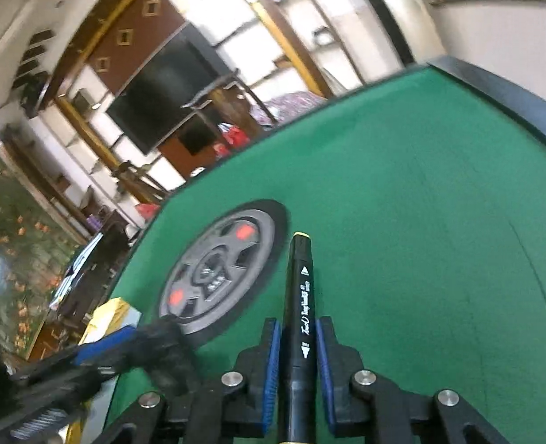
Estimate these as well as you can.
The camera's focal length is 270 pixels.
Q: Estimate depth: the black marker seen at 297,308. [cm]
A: 11.8 cm
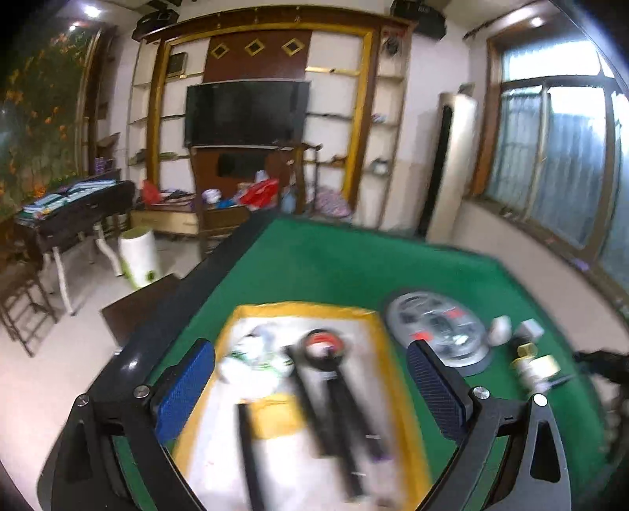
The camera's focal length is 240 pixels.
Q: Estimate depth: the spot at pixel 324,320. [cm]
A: 32.6 cm
